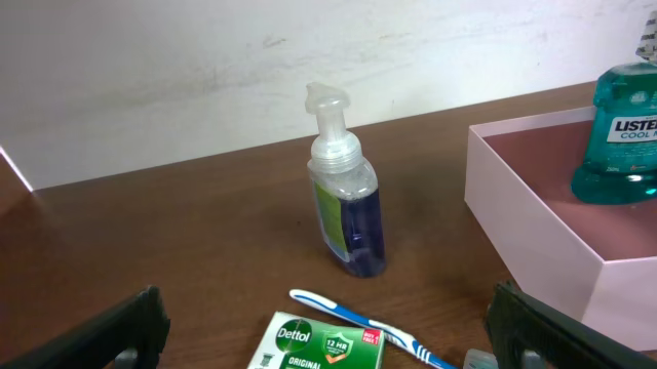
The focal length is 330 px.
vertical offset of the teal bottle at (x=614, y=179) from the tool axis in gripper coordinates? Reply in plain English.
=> The gripper's vertical error to the teal bottle at (x=614, y=179), expressed in its own frame, is 6.5 centimetres down.
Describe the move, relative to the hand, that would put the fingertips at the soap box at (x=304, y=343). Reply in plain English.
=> That's 1.7 centimetres to the left, 13.2 centimetres down and 9.1 centimetres forward.
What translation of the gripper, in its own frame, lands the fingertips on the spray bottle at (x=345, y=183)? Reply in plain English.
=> The fingertips will meet the spray bottle at (x=345, y=183) after a gripper-frame move of 1.3 centimetres to the right, 4.2 centimetres down and 16.6 centimetres forward.
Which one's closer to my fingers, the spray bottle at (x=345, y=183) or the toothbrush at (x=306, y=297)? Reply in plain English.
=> The answer is the spray bottle.
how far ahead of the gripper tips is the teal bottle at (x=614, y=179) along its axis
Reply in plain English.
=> Approx. 22.2 centimetres.
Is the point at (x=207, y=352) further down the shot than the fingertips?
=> Yes.
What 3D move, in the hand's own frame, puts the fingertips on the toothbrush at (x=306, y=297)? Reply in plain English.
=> The hand-frame displacement from the fingertips to the toothbrush at (x=306, y=297) is 2.0 centimetres to the left, 14.8 centimetres down and 15.1 centimetres forward.
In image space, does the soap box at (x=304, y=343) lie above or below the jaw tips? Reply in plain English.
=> The soap box at (x=304, y=343) appears below the jaw tips in the picture.
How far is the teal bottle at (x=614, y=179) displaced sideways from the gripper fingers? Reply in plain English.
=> About 27.9 centimetres to the right.
